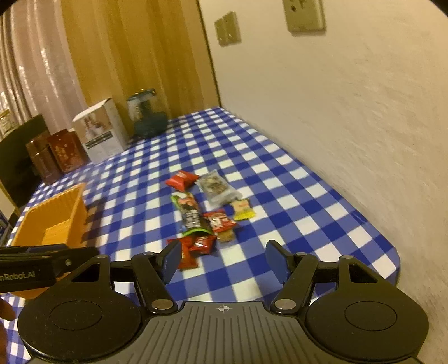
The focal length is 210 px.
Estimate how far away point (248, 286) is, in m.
0.225
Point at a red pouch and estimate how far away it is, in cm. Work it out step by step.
Location: (182, 181)
Endpoints: (176, 173), (189, 187)
Size in pixels = √((189 - 176)² + (187 - 173)²) = 19 px
Actual size ≈ 3.6 cm
Depth = focal length × actual size / size in pixels = 210 × 3.6 / 19 = 39.8 cm
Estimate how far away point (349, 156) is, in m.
0.258
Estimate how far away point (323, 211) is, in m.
0.284
